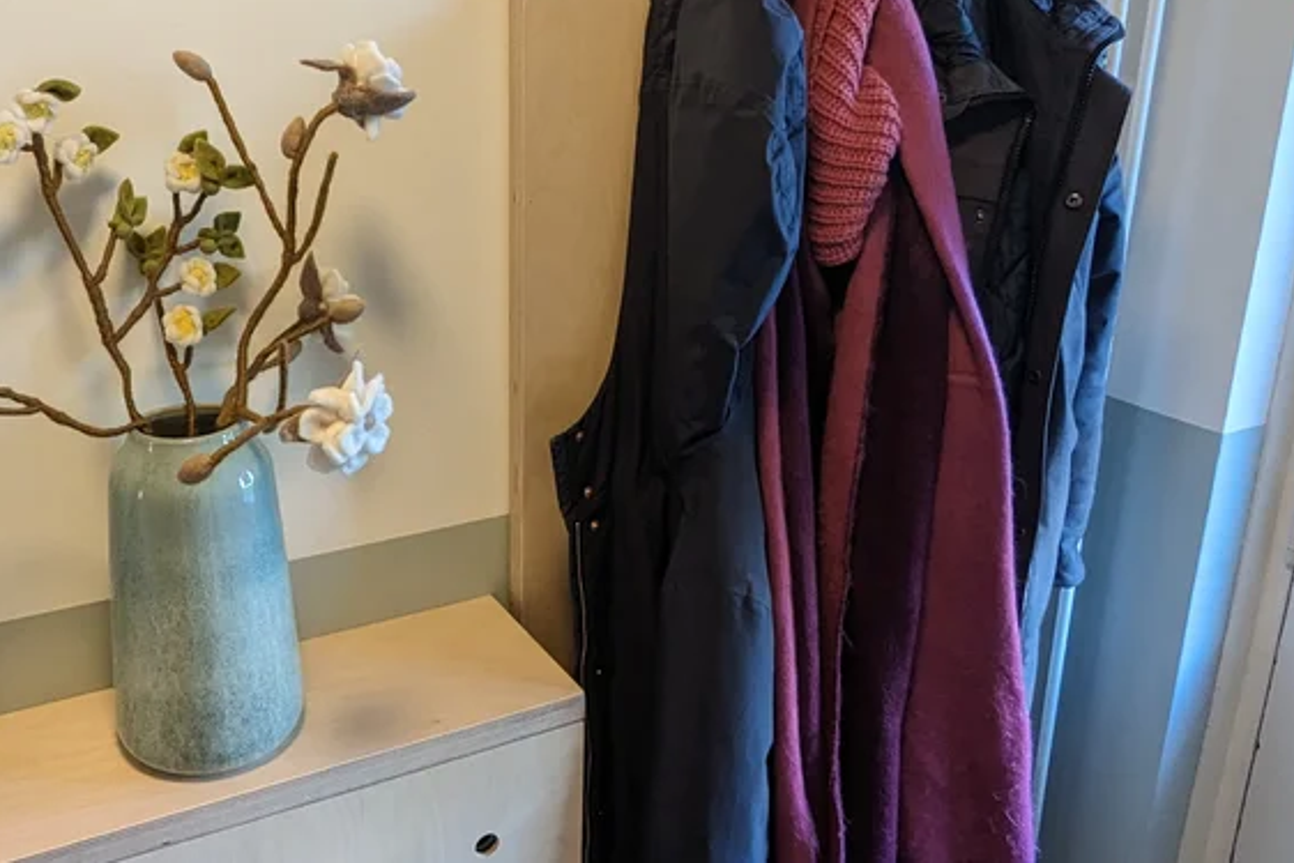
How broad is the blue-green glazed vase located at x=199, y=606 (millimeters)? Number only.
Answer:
130
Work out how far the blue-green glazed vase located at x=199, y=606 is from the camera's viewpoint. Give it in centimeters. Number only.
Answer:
103.6
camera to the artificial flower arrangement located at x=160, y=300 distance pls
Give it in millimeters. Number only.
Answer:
1097
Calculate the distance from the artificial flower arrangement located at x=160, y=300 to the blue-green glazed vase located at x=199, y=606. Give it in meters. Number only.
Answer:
0.244
